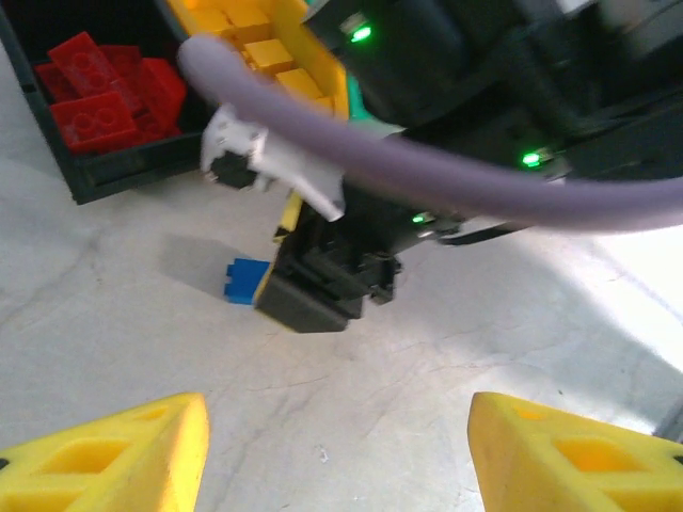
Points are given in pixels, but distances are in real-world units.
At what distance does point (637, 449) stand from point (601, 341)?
0.40 metres

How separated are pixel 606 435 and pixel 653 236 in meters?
0.55

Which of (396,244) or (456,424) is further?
(456,424)

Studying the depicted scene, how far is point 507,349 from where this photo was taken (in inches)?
14.55

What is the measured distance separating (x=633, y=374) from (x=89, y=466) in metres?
0.47

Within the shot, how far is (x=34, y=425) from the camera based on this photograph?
0.25m

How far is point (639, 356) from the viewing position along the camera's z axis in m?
0.41

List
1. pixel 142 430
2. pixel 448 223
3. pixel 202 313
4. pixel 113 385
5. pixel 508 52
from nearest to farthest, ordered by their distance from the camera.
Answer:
1. pixel 142 430
2. pixel 508 52
3. pixel 448 223
4. pixel 113 385
5. pixel 202 313

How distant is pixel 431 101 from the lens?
16.0cm

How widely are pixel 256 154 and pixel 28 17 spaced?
0.937ft

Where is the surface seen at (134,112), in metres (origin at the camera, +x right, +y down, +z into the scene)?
(-0.161, -0.116, 0.333)

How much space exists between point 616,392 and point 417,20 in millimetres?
391

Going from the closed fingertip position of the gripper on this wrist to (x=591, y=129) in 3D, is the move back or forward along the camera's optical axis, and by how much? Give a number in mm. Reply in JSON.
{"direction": "forward", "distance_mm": 47}

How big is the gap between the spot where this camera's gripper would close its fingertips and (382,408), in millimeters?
240

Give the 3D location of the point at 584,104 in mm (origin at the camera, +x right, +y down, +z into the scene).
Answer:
(86, -53, 143)

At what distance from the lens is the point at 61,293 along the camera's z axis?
29.0 centimetres

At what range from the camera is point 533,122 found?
6.21 inches

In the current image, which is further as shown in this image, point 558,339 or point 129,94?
point 558,339

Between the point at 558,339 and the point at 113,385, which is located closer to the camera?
the point at 113,385

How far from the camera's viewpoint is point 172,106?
32.6 cm

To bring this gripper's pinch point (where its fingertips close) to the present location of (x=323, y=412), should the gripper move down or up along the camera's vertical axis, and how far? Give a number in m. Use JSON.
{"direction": "down", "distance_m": 0.077}

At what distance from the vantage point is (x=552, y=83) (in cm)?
14.1

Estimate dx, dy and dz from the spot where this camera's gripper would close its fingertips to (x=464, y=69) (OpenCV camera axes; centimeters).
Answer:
(4.6, -10.3, 5.8)

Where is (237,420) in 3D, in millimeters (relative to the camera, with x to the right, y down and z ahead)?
(-67, 112, 285)

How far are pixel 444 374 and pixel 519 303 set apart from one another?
11.3cm

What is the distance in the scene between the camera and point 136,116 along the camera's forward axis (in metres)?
0.34

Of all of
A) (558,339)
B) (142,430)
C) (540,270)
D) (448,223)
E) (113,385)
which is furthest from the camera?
(540,270)
